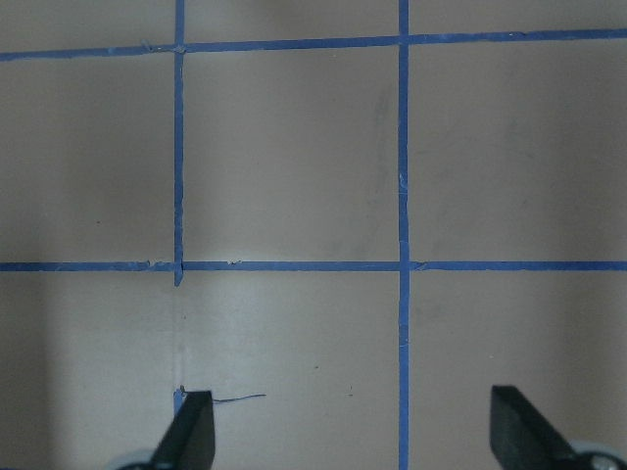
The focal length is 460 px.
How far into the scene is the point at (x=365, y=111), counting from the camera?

Roughly 485 millimeters.

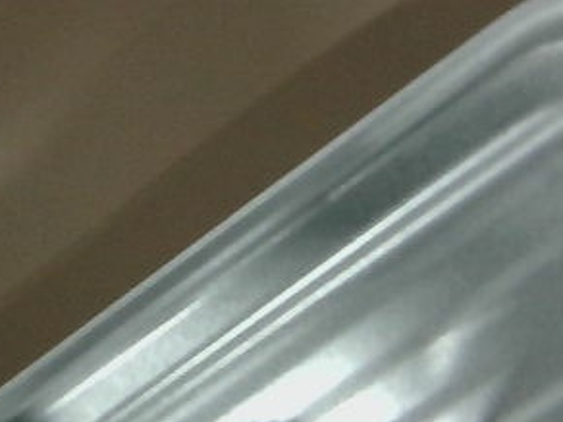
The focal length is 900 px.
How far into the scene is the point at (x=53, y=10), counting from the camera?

Roughly 132 millimeters.

